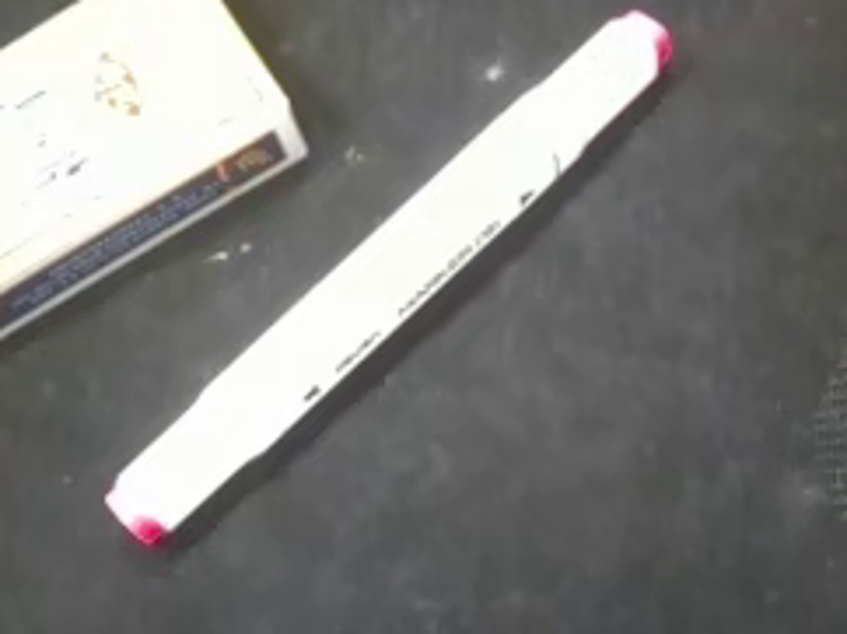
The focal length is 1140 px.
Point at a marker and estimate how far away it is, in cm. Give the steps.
Position in the image: (488, 183)
Endpoints: (123, 523), (659, 25)
Span in the image = sqrt((659 - 123)^2 + (523 - 25)^2) = 732 px
Actual span: about 15.0 cm
Depth = focal length * actual span / span in the image = 1140 * 15.0 / 732 = 23.4 cm
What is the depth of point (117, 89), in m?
0.26
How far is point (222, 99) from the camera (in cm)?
25.0
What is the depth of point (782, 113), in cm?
23.3
